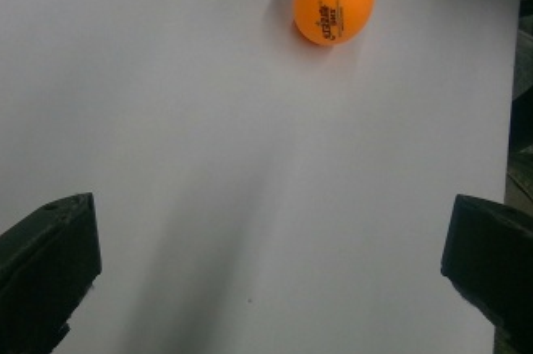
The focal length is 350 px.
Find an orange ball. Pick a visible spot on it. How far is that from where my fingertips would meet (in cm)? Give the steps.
Where the fingertips would meet: at (269, 206), depth: about 11.4 cm
Orange ball: at (331, 8), depth: about 16.3 cm
Ahead = object depth - fingertip depth = 16.3 - 11.4 = 4.9 cm
Right of the fingertips: about 3.3 cm
Down from the fingertips: about -8.9 cm
Straight-line distance = sqrt(ahead^2 + right^2 + down^2) = sqrt(4.9^2 + 3.3^2 + (-8.9)^2) = 10.7 cm
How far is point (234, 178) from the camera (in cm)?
16.8
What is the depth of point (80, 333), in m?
0.138
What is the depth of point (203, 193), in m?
0.163
